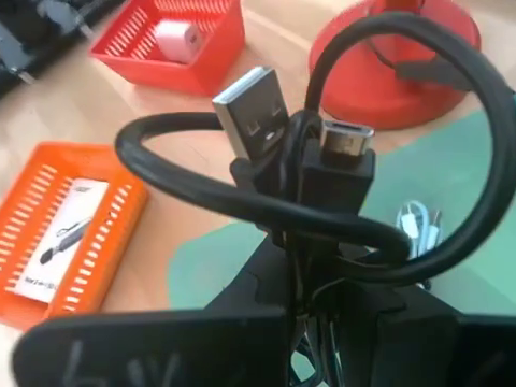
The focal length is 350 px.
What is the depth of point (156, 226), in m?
0.319
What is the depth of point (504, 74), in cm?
29.2
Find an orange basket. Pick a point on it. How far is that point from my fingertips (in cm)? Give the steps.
Where the fingertips would meet: pixel (313, 251), depth ≈ 10.9 cm
Orange basket: pixel (61, 161), depth ≈ 34.0 cm
Ahead = object depth - fingertip depth = 34.0 - 10.9 = 23.1 cm
Right of the fingertips ≈ -22.3 cm
Down from the fingertips ≈ -4.8 cm
Straight-line distance = sqrt(ahead^2 + right^2 + down^2) = sqrt(23.1^2 + (-22.3)^2 + (-4.8)^2) = 32.5 cm
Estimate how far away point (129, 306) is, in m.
0.288
